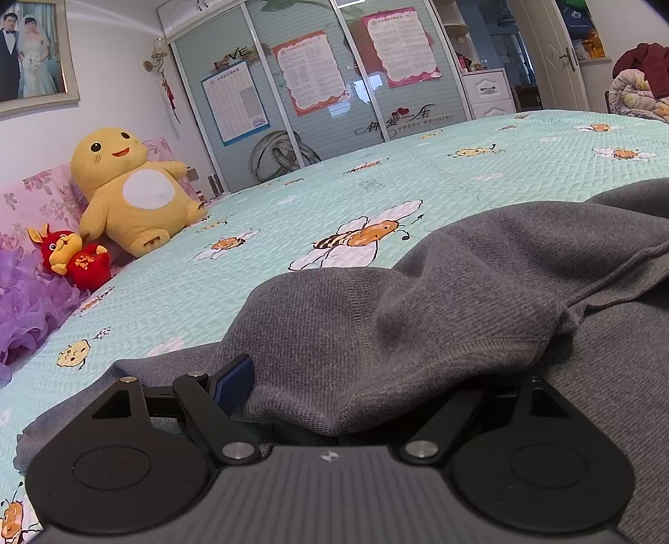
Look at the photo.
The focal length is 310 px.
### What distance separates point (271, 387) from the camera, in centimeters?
Depth: 13.5 cm.

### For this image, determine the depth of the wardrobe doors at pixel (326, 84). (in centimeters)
Depth: 193.2 cm.

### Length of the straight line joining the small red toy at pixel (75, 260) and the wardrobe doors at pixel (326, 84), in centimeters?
Around 199.3 cm.

